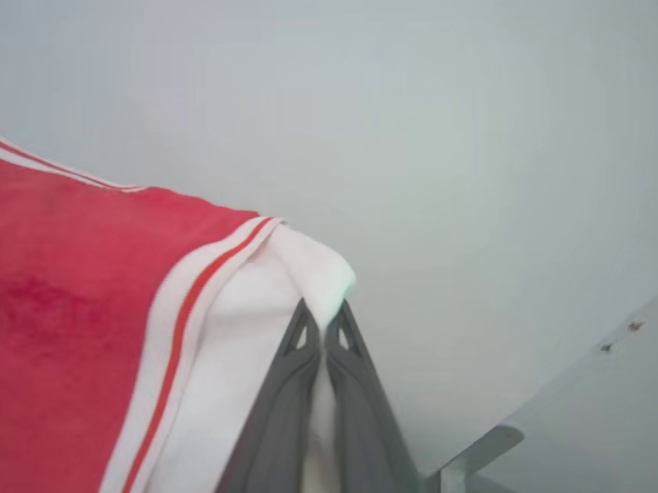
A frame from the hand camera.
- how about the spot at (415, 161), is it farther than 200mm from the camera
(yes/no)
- yes
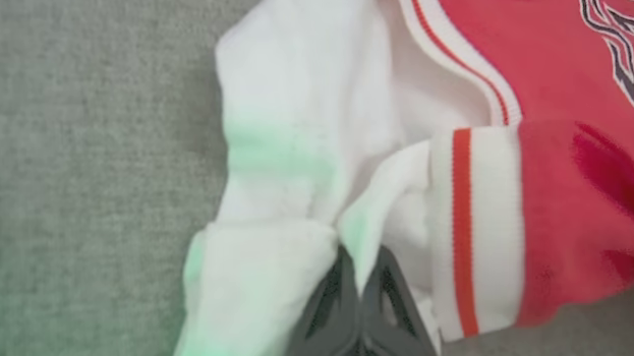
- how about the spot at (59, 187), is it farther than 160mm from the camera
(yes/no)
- no
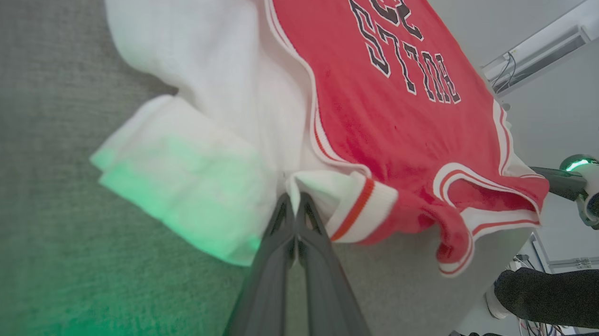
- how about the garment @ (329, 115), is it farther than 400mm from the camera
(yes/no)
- no
